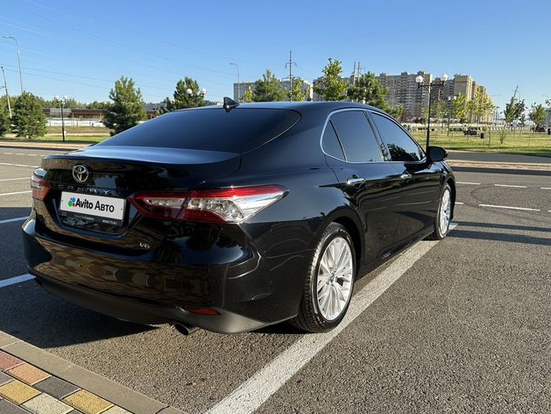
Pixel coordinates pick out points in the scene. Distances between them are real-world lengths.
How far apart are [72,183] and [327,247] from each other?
1.62 m

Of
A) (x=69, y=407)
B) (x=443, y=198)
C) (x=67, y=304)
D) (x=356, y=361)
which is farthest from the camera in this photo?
(x=443, y=198)

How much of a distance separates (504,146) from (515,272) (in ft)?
97.0

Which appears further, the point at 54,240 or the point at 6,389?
the point at 54,240

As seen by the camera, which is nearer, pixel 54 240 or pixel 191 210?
pixel 191 210

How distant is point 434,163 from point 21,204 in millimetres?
6798

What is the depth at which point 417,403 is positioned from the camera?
2.38m

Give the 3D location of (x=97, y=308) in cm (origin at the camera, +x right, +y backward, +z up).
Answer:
(-104, -268, -59)

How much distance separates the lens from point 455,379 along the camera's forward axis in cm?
261

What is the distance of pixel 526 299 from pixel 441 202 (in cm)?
186

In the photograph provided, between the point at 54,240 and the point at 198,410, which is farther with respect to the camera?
the point at 54,240

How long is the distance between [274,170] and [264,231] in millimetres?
414

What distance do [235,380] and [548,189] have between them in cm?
1029

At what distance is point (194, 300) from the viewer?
7.78 feet

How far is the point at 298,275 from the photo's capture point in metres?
2.76

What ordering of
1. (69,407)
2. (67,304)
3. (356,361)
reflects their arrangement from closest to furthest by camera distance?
(69,407) < (356,361) < (67,304)

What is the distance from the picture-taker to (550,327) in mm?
3298

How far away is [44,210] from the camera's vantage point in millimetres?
2930

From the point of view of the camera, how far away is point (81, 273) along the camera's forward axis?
268cm

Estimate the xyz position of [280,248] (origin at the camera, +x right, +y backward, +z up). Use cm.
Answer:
(3, -261, -24)

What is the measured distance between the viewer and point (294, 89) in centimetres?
5293

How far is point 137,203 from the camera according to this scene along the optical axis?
7.99 ft

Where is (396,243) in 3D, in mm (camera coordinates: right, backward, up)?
(1082, -4141, -326)
